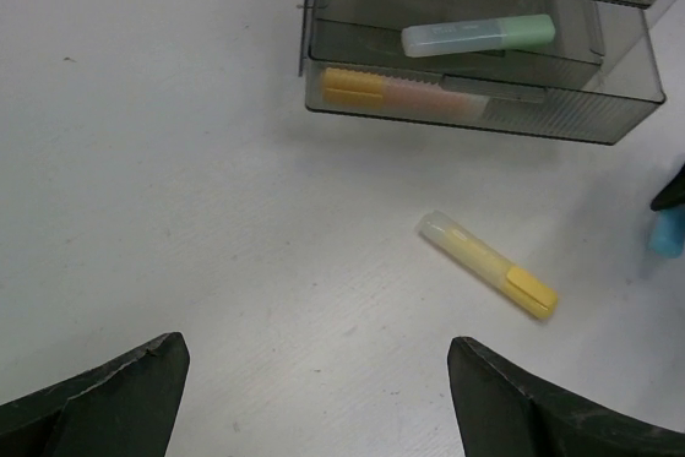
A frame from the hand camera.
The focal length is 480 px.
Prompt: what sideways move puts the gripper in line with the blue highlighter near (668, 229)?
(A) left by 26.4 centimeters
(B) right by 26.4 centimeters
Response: (B)

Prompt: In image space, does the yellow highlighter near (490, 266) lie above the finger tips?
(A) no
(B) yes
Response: (B)

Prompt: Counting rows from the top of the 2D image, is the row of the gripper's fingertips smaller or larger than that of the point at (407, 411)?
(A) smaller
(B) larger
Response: (A)

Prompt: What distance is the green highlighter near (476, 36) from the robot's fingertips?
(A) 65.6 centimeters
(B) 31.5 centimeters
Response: (B)

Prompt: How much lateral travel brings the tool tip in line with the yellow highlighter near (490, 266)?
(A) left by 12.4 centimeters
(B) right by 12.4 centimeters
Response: (B)

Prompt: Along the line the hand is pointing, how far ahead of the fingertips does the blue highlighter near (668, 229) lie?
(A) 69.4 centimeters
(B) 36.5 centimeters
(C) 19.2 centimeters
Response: (C)

